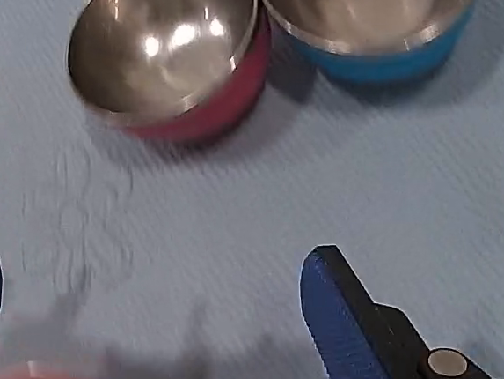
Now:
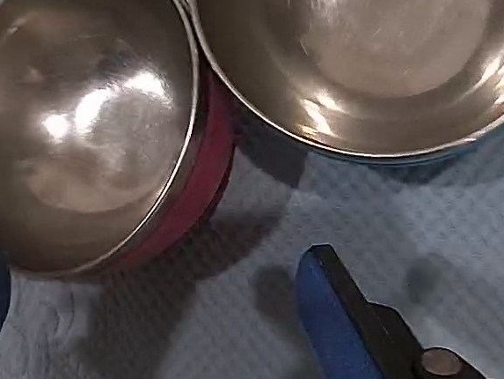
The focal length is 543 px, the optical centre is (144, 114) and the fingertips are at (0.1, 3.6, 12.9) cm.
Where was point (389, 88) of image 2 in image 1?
[367, 37]
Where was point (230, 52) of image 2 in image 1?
[278, 8]
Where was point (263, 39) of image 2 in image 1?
[297, 3]
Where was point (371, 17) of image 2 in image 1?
[361, 0]
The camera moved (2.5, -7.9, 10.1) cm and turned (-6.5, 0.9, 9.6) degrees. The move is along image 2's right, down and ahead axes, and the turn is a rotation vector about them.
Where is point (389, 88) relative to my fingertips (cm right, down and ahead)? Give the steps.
In image 1: (367, 37)
Lens distortion: large, but it mostly cancels out here
With the camera's turn undone = (367, 37) rotated by (6.5, -0.9, -9.6) degrees = (341, -63)
Disparity in y = -63 − 88 = -151 px
Pixels from centre = -63 − 114 = -177 px
Depth = (focal length × move down − pixels from centre × move ahead) / disparity = (543 × (-7.9) − (-177) × 10.1) / (-151) = (-4289.7 − (-1787.7)) / (-151) = -2502 / (-151) = 16.6 cm
Right of the camera ≈ 8.1 cm
Down from the camera ≈ -0.8 cm
Offset = (right, down, depth) − fingertips = (8.1, -0.8, 16.6) − (0.1, 3.6, 12.9) = (8.0, -4.4, 3.7) cm
Would closing now pinch that exact spot? no
